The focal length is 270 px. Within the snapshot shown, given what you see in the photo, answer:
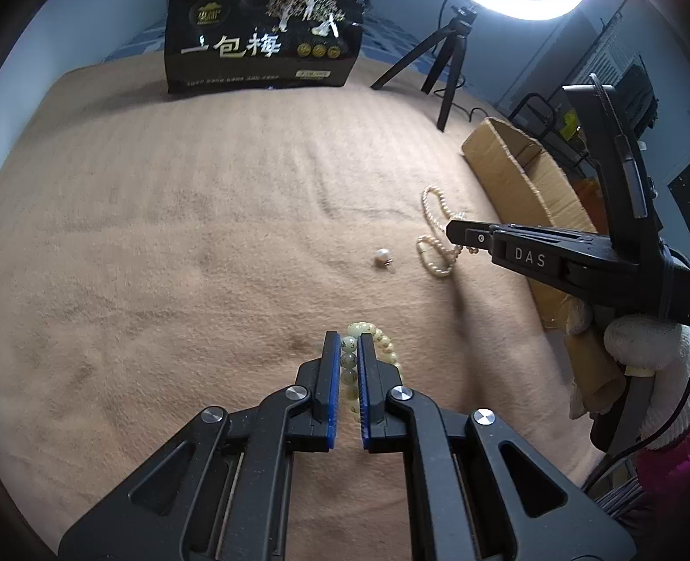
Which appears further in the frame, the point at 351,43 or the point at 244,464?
the point at 351,43

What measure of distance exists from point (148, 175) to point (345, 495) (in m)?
0.265

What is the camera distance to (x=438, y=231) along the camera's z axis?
225mm

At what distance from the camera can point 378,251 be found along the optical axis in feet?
0.623

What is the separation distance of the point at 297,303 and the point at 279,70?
274 mm

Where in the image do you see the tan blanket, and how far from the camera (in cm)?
[171,236], 15.1 cm

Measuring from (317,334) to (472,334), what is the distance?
0.121m

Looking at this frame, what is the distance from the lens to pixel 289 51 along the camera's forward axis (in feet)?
0.721

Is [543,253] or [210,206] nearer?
[543,253]

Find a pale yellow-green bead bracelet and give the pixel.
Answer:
(380, 341)

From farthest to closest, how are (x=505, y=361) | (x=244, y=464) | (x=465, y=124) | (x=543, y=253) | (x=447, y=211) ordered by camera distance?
(x=465, y=124) → (x=447, y=211) → (x=505, y=361) → (x=543, y=253) → (x=244, y=464)

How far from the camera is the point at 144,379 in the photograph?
112 mm

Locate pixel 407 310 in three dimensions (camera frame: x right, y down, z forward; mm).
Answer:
(43, 21, 182)

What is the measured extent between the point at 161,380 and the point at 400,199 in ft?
0.745

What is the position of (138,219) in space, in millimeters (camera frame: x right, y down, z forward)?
(-147, -42, 146)

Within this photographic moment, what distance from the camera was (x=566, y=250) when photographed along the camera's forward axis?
0.083 meters

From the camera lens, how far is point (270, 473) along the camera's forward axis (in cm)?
4.5

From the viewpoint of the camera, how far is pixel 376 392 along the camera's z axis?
7.8 centimetres

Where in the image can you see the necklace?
(433, 214)

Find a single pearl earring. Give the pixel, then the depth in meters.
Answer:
[383,257], 0.188 meters

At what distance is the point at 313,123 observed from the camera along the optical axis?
0.241 meters
